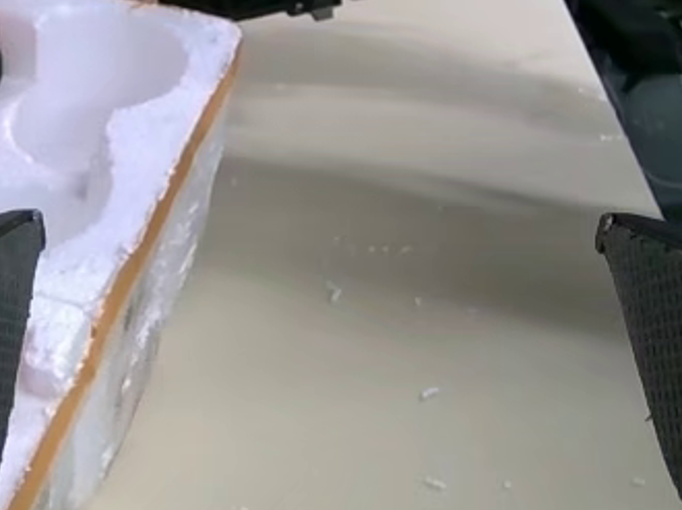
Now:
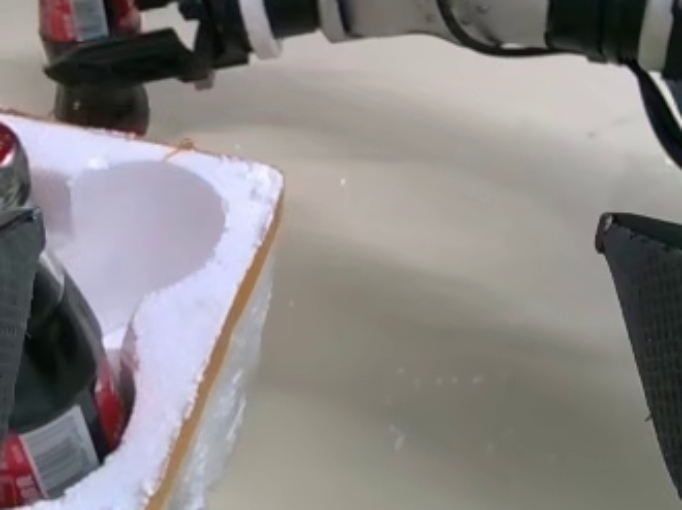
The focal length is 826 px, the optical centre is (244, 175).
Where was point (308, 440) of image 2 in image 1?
[252, 290]
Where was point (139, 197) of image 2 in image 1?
[104, 43]
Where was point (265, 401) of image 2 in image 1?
[211, 258]
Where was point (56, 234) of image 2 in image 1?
[22, 78]
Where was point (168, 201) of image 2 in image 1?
[132, 46]
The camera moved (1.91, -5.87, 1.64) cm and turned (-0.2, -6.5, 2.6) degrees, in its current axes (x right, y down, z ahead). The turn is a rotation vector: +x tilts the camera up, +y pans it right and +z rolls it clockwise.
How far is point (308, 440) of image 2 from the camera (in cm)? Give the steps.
Same point in image 1: (252, 290)
Lens distortion: small
Corrected for the turn = (252, 290) rotated by (0.2, 6.5, -2.6) degrees = (351, 285)
Parallax in y = 285 − 440 = -155 px
Pixels from centre = 285 − 175 = 110 px
Depth = (focal length × move down − pixels from centre × move ahead) / parallax = (826 × (-5.87) − 110 × 1.64) / (-155) = (-4848.62 − 180.4) / (-155) = -5029.02 / (-155) = 32.4 cm
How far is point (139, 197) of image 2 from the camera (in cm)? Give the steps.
Same point in image 1: (104, 43)
Lens distortion: small
Corrected for the turn = (104, 43) rotated by (0.2, 6.5, -2.6) degrees = (193, 46)
Parallax in y = 46 − 197 = -151 px
Pixels from centre = 46 − 175 = -129 px
Depth = (focal length × move down − pixels from centre × move ahead) / parallax = (826 × (-5.87) − (-129) × 1.64) / (-151) = (-4848.62 − (-211.56)) / (-151) = -4637.06 / (-151) = 30.7 cm
